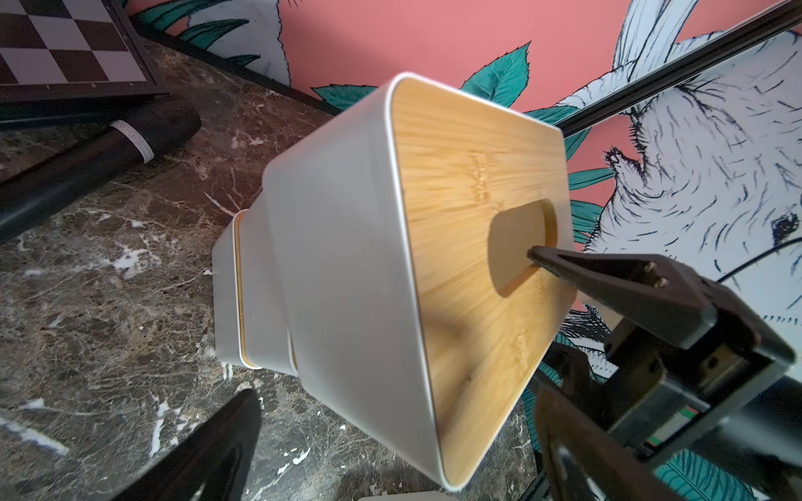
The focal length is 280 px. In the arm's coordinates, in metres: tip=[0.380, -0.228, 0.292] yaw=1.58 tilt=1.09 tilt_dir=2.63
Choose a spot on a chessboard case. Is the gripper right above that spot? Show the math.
Chessboard case: pixel (79, 72)
Spot straight below the gripper: (203, 384)
Gap right in the image: about -0.157 m
Gap up in the image: about 0.235 m
Image right, in the arm's axes = (cos(yaw), sin(yaw)) = (cos(1.58), sin(1.58)) = (-0.009, 1.000)
Image up, in the arm's axes = (-sin(yaw), cos(yaw)) = (-1.000, -0.009)
Move = gap right * image right + gap up * image up = -0.157 * (-0.009, 1.000) + 0.235 * (-1.000, -0.009) = (-0.234, -0.159) m
Target = tip + move = (0.380, -0.228) + (-0.234, -0.159) = (0.146, -0.387) m
Length of the move = sqrt((-0.234)^2 + (-0.159)^2) = 0.283 m
Lined up (within 0.02 m)? 0.283 >= 0.02, so no
